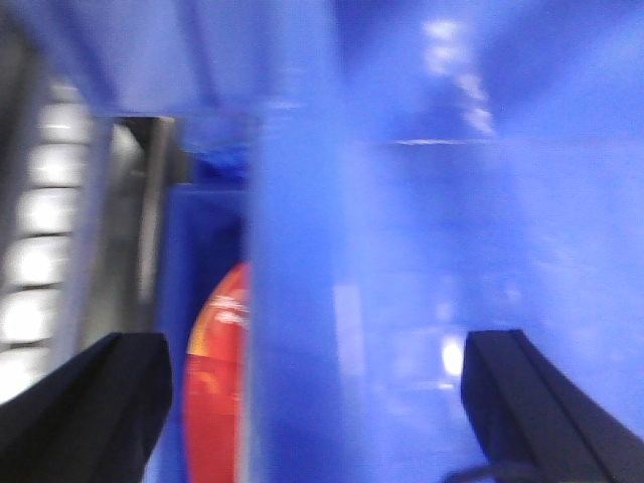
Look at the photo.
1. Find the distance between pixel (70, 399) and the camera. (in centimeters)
9.0 centimeters
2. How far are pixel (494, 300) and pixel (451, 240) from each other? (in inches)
1.6 inches
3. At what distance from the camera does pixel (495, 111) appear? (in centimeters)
30.4 centimeters
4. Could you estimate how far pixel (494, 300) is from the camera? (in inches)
11.4 inches
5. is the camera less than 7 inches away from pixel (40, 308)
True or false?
False
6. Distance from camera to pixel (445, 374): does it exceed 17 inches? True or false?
False
